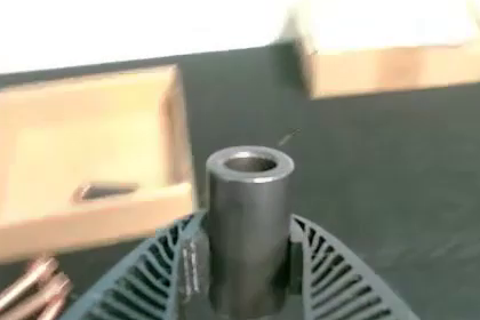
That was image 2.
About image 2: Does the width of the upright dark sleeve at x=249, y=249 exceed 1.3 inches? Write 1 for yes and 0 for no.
0
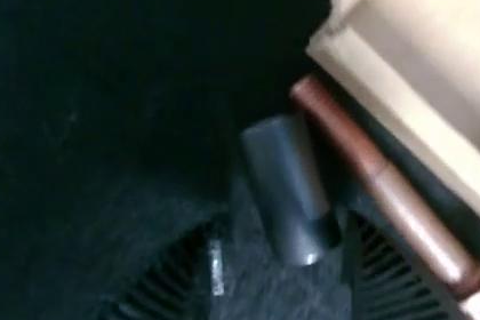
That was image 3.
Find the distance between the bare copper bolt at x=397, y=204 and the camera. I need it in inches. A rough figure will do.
5 inches
